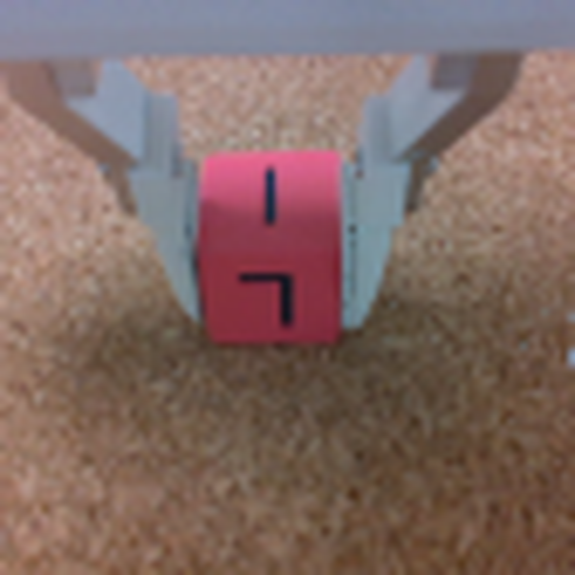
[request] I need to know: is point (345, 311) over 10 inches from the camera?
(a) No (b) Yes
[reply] (a)
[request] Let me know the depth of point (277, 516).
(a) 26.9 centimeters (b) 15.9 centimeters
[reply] (b)
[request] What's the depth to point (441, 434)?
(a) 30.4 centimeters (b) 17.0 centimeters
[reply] (b)
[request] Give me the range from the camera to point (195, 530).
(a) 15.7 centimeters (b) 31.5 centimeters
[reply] (a)
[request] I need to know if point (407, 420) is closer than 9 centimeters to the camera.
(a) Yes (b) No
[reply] (b)
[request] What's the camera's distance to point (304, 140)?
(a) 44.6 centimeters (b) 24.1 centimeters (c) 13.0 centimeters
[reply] (b)
